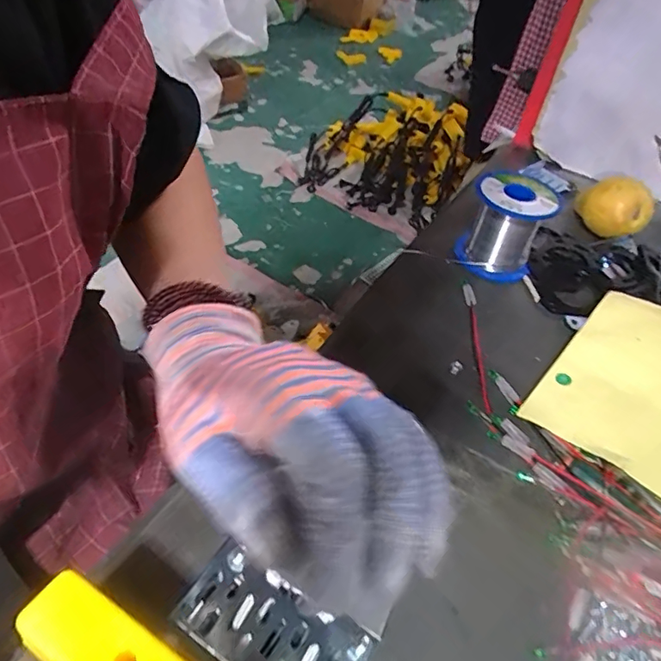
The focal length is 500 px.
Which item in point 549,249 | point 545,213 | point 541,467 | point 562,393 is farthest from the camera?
point 549,249

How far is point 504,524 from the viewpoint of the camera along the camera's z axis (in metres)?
0.27

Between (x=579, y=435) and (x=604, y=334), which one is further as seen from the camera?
(x=604, y=334)

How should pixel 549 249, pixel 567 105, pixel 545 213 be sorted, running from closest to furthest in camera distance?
1. pixel 545 213
2. pixel 549 249
3. pixel 567 105

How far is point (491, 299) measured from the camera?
0.40 meters

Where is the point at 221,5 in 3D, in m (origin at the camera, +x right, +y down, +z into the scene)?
(-0.386, -1.150, 1.785)

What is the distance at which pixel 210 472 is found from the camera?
0.598ft

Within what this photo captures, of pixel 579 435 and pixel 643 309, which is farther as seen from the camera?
pixel 643 309

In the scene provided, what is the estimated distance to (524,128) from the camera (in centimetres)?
59.0

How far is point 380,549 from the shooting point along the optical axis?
166 millimetres

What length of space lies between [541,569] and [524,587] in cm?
1.4

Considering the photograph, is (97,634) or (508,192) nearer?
(97,634)

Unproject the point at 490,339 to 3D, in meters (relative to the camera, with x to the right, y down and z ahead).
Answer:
(0.116, 0.007, 0.367)

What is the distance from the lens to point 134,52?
24.8 cm

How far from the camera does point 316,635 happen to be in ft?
0.67

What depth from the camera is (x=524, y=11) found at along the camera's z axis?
0.96m

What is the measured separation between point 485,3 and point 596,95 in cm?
58.2

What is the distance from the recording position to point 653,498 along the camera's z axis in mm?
272

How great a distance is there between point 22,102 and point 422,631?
0.896 ft

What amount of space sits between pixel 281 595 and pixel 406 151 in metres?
1.98

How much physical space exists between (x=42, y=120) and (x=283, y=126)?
238.2 cm

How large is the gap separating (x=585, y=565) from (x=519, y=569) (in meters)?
0.04

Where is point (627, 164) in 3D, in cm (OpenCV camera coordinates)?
(34.6, -19.3, 58.6)
